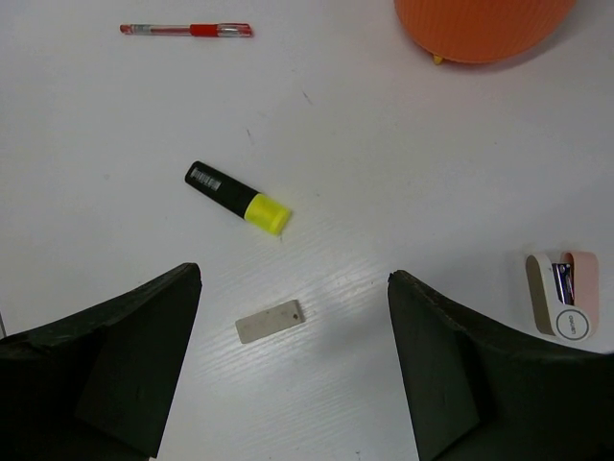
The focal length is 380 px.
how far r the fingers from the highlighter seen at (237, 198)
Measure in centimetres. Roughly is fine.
20 centimetres in a straight line.
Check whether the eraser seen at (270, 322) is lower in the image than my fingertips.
Yep.
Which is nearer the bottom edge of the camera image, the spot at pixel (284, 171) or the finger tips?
The finger tips are closer to the bottom edge than the spot at pixel (284, 171).
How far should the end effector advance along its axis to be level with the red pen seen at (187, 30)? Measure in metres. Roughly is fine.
0.32 metres ahead.
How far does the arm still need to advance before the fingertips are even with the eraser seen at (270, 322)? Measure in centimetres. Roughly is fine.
That'd be 6 centimetres.
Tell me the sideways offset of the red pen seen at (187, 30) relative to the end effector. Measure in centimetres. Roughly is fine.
Close to 12 centimetres to the left.
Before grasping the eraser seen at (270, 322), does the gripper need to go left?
yep
